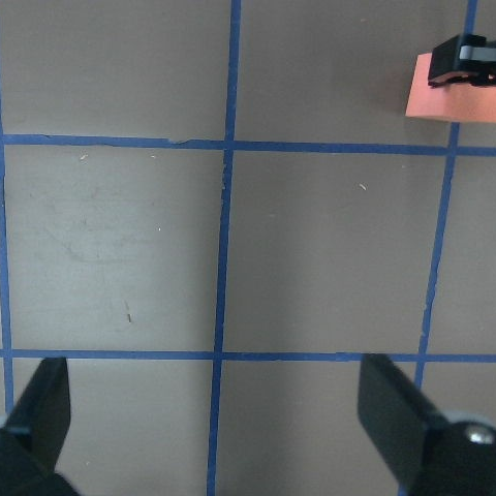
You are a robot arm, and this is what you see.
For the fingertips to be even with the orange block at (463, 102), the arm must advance 314mm.
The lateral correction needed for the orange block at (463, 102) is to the right.
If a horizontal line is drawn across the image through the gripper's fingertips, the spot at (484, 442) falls below it.
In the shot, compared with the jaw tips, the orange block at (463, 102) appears higher.
